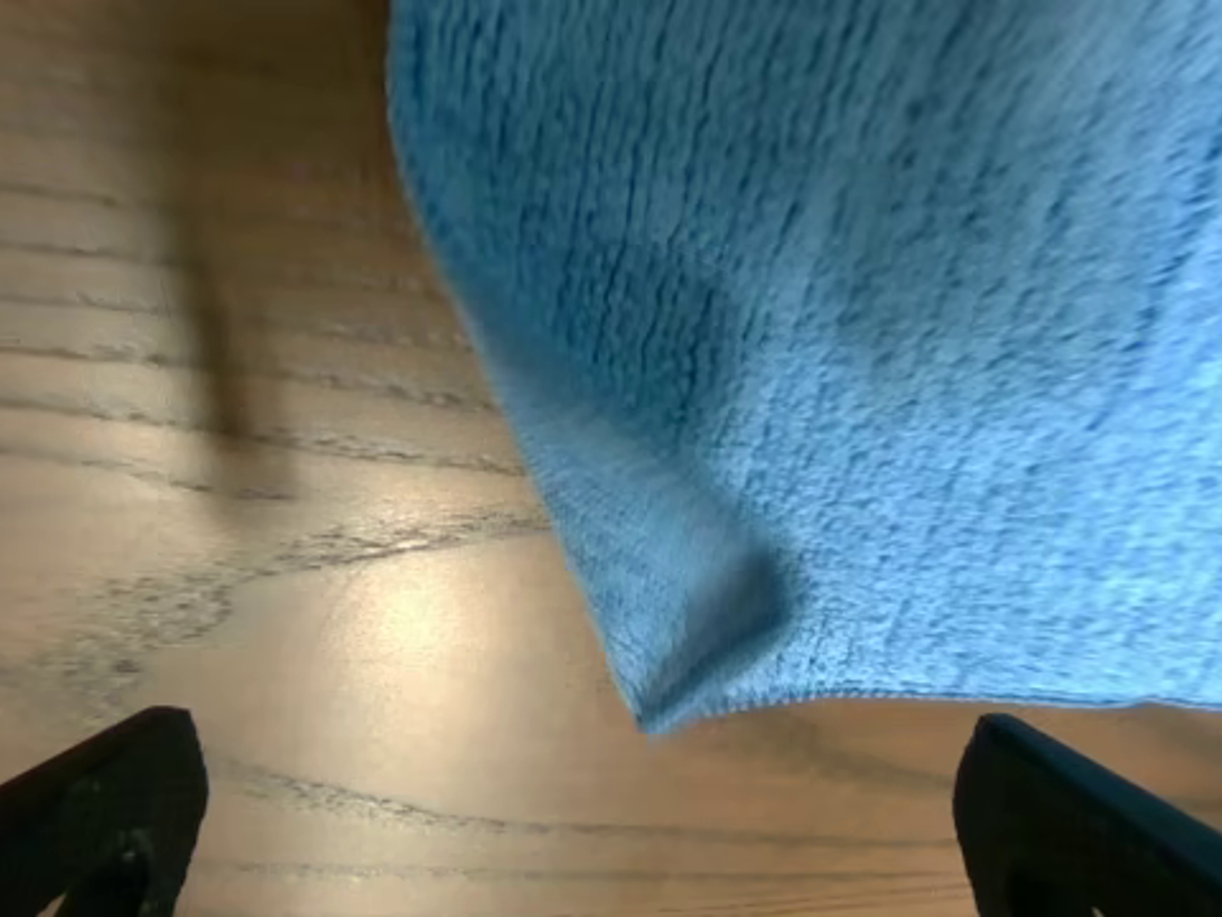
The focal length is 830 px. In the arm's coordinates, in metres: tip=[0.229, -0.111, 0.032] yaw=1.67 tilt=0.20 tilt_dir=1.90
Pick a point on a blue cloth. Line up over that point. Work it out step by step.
Blue cloth: pixel (912, 266)
Spot straight below the gripper: (511, 558)
Error right in the image ≈ 0.061 m
Error up in the image ≈ 0.046 m
Image right, in the arm's axes = (cos(yaw), sin(yaw)) = (cos(1.67), sin(1.67)) = (-0.099, 0.995)
Image up, in the arm's axes = (-sin(yaw), cos(yaw)) = (-0.995, -0.099)
Move = error right * image right + error up * image up = 0.061 * (-0.099, 0.995) + 0.046 * (-0.995, -0.099) = (-0.052, 0.056) m
New position = tip + move = (0.229, -0.111) + (-0.052, 0.056) = (0.177, -0.055) m
Distance to move = sqrt((-0.052)^2 + 0.056^2) = 0.076 m
Lined up before the move (within 0.02 m)? 0.076 >= 0.02, so no
